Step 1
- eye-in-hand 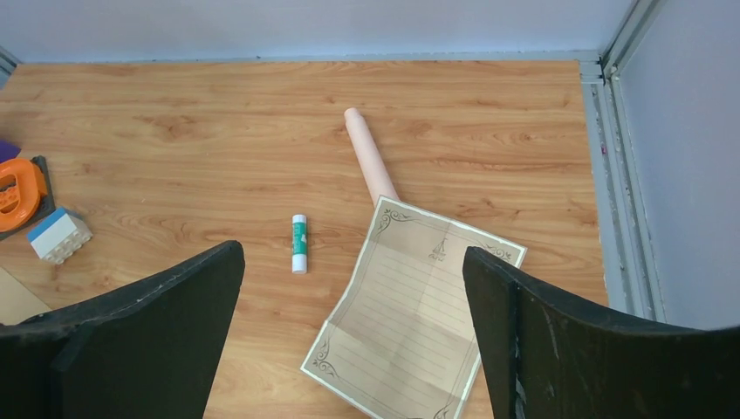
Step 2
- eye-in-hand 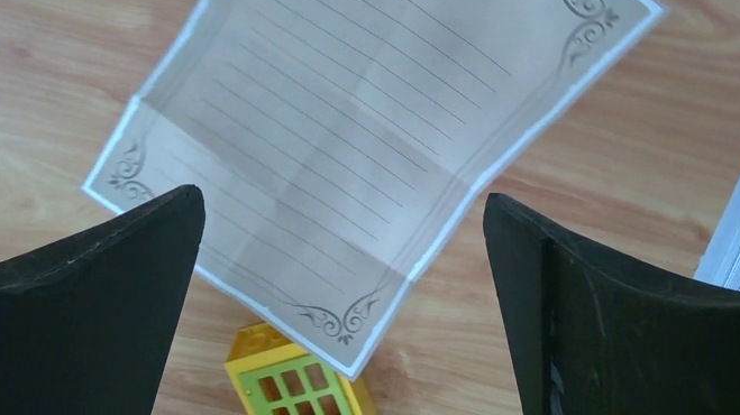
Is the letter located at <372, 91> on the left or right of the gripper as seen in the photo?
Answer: Right.
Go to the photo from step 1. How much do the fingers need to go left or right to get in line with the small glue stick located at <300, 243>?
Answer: 8.6 cm left.
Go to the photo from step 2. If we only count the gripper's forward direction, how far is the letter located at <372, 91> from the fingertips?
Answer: Roughly 10.8 cm.
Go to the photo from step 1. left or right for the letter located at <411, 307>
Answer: Right.
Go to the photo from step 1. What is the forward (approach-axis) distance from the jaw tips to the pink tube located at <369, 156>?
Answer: Roughly 31.9 cm.
